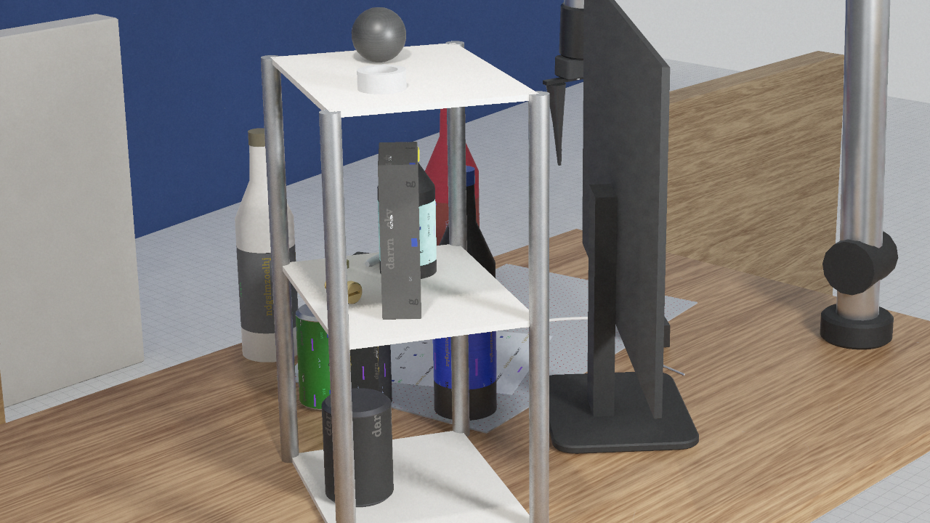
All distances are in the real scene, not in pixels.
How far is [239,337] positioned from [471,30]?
7.858 feet

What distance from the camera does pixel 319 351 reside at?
82.20 inches

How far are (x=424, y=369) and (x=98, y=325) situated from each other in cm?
213.2

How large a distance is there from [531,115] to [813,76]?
2527 mm

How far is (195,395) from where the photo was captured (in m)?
2.17

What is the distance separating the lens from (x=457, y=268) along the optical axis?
74.52 inches

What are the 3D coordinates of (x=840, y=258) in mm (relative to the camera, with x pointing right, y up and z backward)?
(488, 4, -2271)

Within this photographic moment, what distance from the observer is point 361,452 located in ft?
6.02

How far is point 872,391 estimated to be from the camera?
2158 mm

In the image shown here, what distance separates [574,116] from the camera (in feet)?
21.97

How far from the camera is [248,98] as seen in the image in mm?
5602

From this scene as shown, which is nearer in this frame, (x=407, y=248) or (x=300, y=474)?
(x=407, y=248)

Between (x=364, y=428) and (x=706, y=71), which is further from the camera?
(x=706, y=71)

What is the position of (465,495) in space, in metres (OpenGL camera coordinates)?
(0.000, -0.252, -1.885)

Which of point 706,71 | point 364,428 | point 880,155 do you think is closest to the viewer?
point 364,428

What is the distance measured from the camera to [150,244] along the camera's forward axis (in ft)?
17.19

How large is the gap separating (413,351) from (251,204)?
11.41 inches

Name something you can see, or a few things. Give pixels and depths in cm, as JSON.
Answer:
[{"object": "can", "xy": [366, 447], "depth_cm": 183.5}, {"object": "bottle", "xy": [259, 260], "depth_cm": 223.4}]
